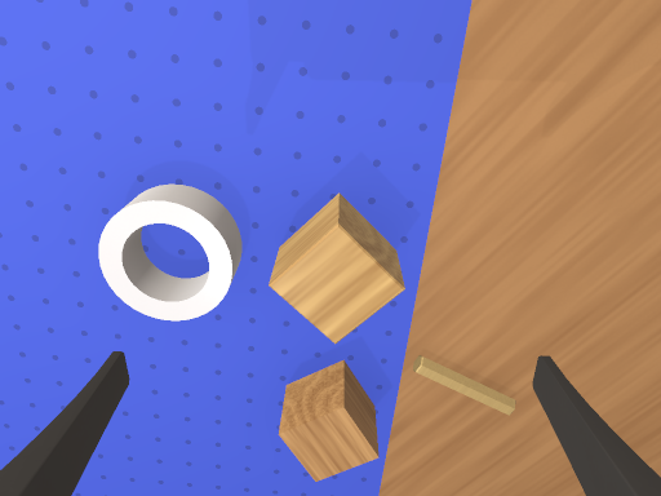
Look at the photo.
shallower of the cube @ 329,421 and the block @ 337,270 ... the block
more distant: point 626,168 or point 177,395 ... point 177,395
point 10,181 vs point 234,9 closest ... point 234,9
